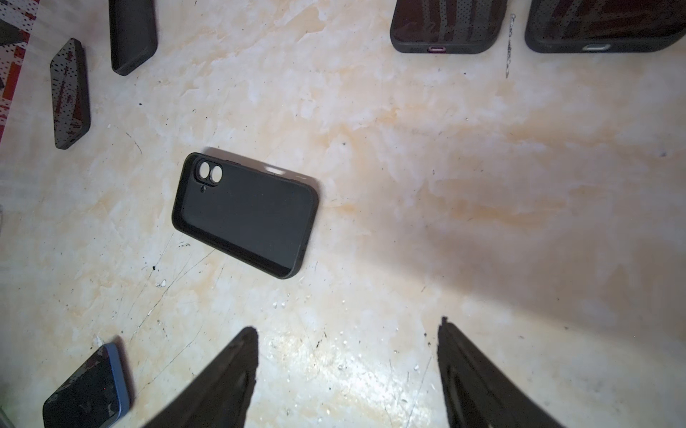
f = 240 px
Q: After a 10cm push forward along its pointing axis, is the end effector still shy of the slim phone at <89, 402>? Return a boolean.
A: False
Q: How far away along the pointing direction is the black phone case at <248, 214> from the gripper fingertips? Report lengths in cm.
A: Around 13.0cm.
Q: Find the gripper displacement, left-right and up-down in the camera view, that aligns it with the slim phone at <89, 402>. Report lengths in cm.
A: 26.6cm left / 19.2cm down.
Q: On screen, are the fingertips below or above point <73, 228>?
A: Below.
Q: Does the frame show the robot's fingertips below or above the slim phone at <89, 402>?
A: Above.
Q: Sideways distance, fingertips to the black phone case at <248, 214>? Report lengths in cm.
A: 8.7cm left.
